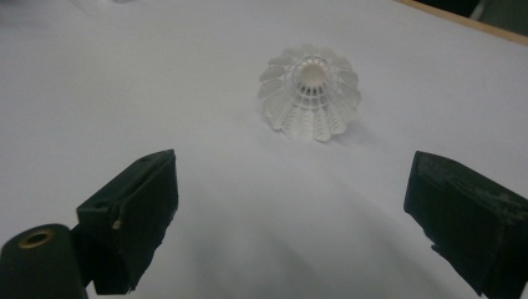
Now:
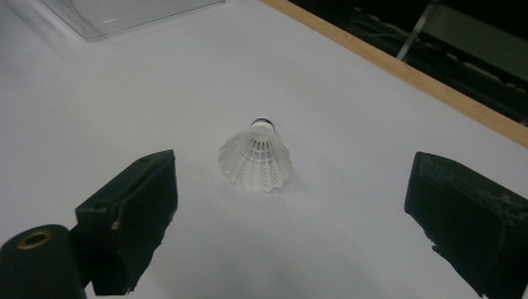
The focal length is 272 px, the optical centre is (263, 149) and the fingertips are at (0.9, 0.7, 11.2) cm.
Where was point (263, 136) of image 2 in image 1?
[314, 79]
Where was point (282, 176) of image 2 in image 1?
[344, 118]
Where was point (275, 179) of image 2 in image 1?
[334, 125]
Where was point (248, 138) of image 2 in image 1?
[295, 80]
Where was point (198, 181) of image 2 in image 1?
[232, 127]
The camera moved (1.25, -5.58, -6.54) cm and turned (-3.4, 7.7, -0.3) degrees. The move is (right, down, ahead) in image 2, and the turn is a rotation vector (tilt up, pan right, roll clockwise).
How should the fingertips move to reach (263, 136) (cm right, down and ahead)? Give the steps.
Same point in image 1: (314, 79)
Lens distortion: small
Corrected for the turn = (314, 79) rotated by (3.4, -7.7, 0.3) degrees = (278, 63)
Disparity in y = 63 − 136 = -73 px
Pixels from centre = 63 − 149 = -86 px
Depth = (focal length × move down − pixels from centre × move ahead) / disparity = (272 × (-5.58) − (-86) × (-6.54)) / (-73) = (-1517.76 − 562.44) / (-73) = -2080.2 / (-73) = 28.5 cm
Right of the camera = (x − centre x) × depth / focal length = (263 − 263) × 28.5 / 272 = 0.0 cm
Down from the camera = (y − centre y) × depth / focal length = (136 − 149) × 28.5 / 272 = -1.4 cm
From the fingertips = (right, down, depth) − fingertips = (0.0, -1.4, 28.5) − (0.9, 0.7, 11.2) = (-0.9, -2.1, 17.3) cm
Would closing now pinch that exact spot? no
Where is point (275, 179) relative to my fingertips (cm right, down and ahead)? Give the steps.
Same point in image 1: (334, 125)
Lens distortion: small
Corrected for the turn = (334, 125) rotated by (3.4, -7.7, 0.3) degrees = (297, 110)
Disparity in y = 110 − 179 = -69 px
Pixels from centre = 110 − 149 = -39 px
Depth = (focal length × move down − pixels from centre × move ahead) / disparity = (272 × (-5.58) − (-39) × (-6.54)) / (-69) = (-1517.76 − 255.06) / (-69) = -1772.82 / (-69) = 25.7 cm
Right of the camera = (x − centre x) × depth / focal length = (275 − 263) × 25.7 / 272 = 1.1 cm
Down from the camera = (y − centre y) × depth / focal length = (179 − 149) × 25.7 / 272 = 2.8 cm
From the fingertips = (right, down, depth) − fingertips = (1.1, 2.8, 25.7) − (0.9, 0.7, 11.2) = (0.2, 2.1, 14.5) cm
Would closing now pinch that exact spot? no
